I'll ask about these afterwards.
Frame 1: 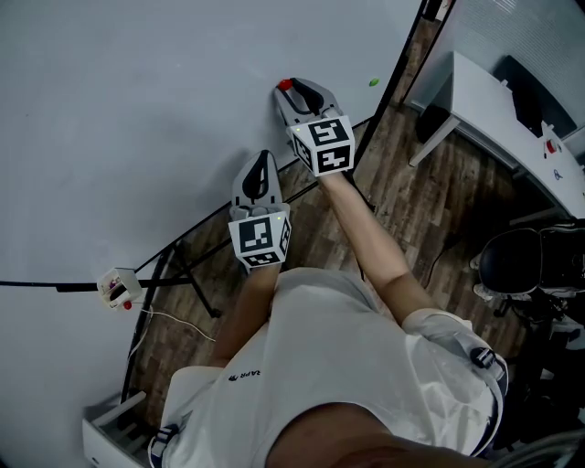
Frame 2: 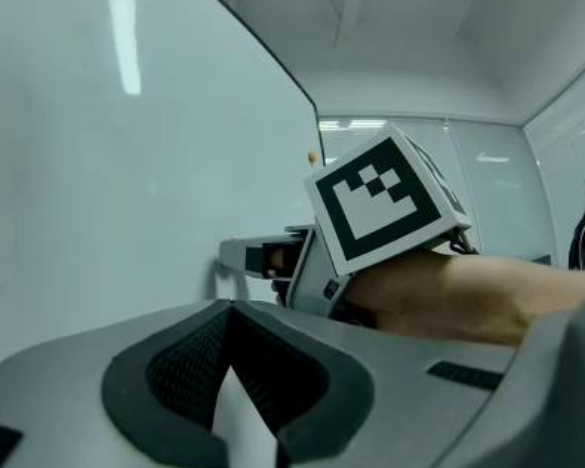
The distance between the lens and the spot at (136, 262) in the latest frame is 5.8 inches.
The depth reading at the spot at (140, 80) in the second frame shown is 5.7 inches.
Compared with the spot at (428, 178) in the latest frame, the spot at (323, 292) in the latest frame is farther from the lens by 0.9 inches.
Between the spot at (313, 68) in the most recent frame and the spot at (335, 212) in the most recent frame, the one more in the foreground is the spot at (335, 212) in the most recent frame.
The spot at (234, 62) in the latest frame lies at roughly 11.4 inches from the camera.
